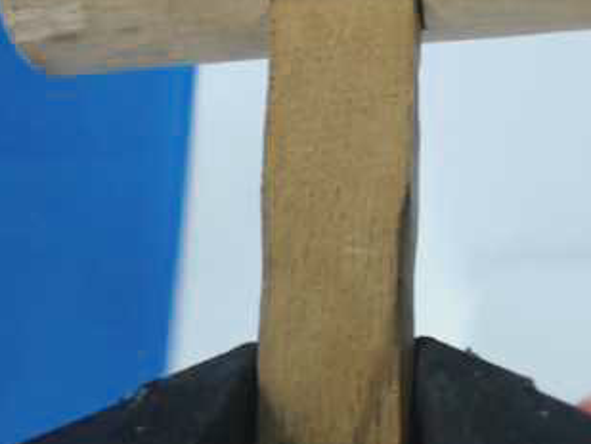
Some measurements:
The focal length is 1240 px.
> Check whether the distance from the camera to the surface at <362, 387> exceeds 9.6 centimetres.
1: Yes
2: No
1
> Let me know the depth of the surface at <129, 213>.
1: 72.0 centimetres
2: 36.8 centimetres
2
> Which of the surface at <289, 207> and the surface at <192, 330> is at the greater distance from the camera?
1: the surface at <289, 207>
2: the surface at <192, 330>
2
